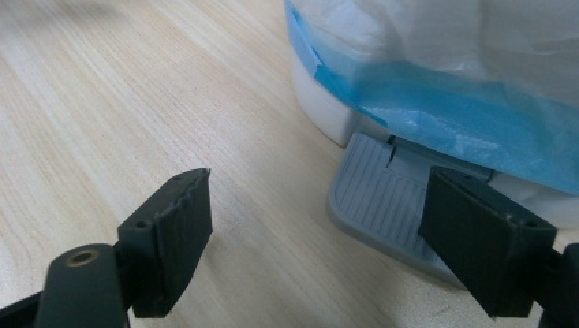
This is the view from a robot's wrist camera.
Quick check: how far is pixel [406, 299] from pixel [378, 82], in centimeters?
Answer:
8 cm
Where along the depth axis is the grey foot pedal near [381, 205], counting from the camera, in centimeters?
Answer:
10 cm
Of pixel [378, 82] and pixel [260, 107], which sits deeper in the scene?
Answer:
Pixel [260, 107]
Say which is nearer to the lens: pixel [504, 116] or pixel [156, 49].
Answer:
Pixel [504, 116]
